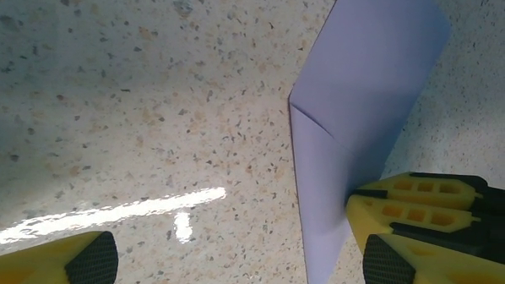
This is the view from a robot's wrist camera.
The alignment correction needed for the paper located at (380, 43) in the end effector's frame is 8.3cm right and 2.9cm up.
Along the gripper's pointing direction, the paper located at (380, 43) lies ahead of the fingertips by 13.0cm.
